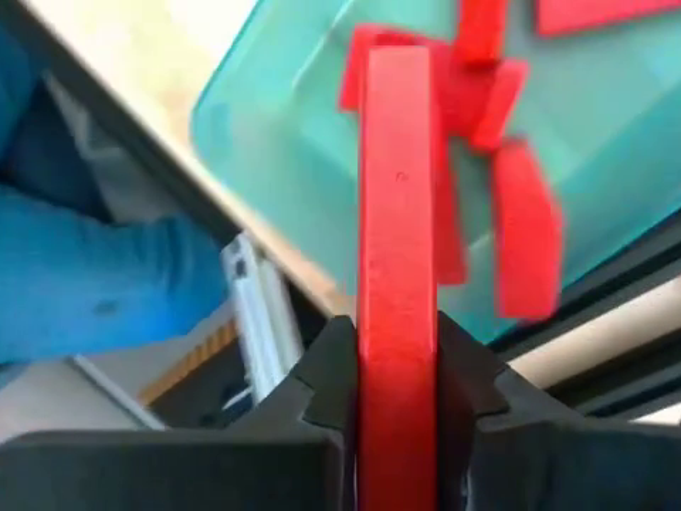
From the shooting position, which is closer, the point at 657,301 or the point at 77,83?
the point at 657,301

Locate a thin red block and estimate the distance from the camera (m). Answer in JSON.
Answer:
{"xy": [397, 215], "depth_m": 0.087}

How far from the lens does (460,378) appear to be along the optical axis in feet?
0.24

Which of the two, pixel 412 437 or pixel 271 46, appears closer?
pixel 412 437

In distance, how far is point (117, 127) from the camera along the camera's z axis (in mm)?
238

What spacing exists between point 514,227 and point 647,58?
0.10 m

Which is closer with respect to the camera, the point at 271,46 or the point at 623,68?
the point at 623,68

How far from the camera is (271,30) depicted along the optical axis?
19.2 cm

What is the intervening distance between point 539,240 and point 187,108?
177mm

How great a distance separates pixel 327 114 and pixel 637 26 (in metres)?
0.12

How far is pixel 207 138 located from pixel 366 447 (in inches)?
4.61

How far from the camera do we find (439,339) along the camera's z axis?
3.48 inches

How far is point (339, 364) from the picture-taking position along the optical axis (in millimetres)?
79

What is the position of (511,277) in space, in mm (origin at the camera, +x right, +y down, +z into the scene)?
(44, 6, 119)

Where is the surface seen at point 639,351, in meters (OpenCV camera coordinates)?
(0.139, 0.045, 0.216)

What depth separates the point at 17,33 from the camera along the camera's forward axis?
0.748ft

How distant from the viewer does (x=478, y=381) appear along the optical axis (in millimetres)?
72

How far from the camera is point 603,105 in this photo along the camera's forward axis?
0.17 m
